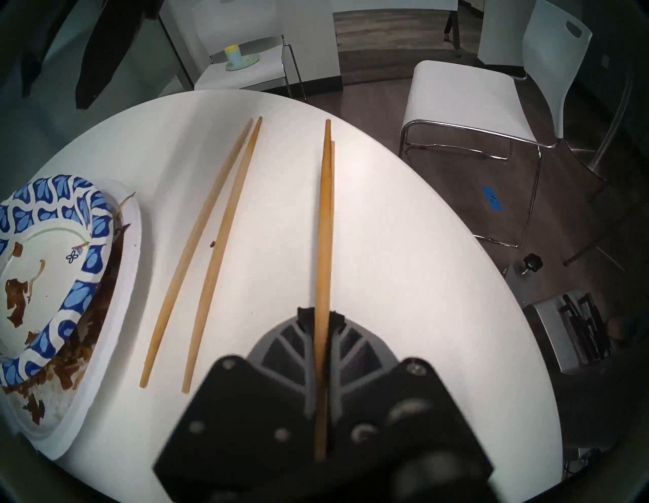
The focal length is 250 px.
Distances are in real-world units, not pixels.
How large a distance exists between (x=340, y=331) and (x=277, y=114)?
8.88 inches

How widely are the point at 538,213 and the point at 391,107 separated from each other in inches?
41.33

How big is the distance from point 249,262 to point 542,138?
1.807 m

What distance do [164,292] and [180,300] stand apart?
0.050 feet

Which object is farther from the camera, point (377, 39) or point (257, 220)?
point (377, 39)

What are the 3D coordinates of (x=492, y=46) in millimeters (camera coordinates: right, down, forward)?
(1193, -1432, 1371)

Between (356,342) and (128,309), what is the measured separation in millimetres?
155

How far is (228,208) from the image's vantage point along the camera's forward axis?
0.180m

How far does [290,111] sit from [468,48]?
2.683 m

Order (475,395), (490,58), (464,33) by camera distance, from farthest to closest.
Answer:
(464,33), (490,58), (475,395)

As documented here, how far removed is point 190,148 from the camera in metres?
0.235

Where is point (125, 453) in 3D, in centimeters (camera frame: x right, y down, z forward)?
(-11.1, 11.4, 10.2)

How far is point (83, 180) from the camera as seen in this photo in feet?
0.544

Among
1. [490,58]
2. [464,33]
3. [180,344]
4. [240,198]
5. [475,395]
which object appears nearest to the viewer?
[475,395]

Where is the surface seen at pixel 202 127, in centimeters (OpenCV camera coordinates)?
(-13.3, -13.6, 25.4)

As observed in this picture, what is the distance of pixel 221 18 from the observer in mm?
1061

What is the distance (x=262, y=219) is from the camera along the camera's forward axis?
0.559 ft

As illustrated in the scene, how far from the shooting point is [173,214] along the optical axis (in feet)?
0.620

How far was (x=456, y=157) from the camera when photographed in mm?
1188

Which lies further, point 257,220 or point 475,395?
point 257,220

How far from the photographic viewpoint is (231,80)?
1.040 metres

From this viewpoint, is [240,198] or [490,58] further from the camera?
[490,58]

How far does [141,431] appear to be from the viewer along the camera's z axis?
0.358 ft
